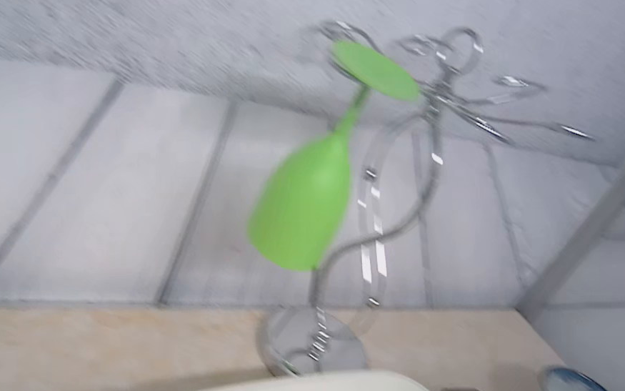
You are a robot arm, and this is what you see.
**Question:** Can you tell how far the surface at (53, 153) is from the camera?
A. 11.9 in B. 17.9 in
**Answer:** B.

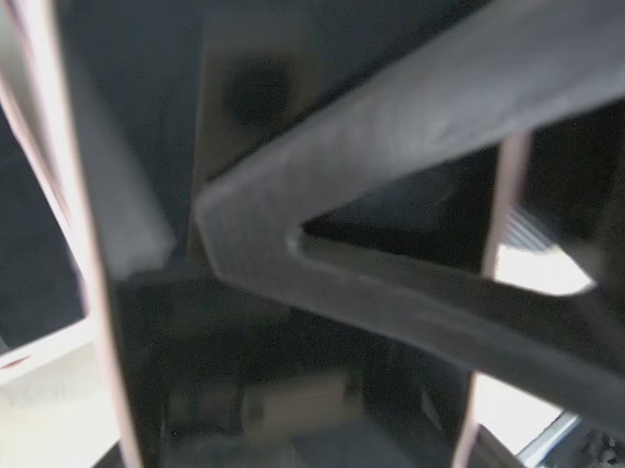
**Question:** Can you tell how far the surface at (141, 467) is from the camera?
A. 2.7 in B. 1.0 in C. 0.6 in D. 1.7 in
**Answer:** A.

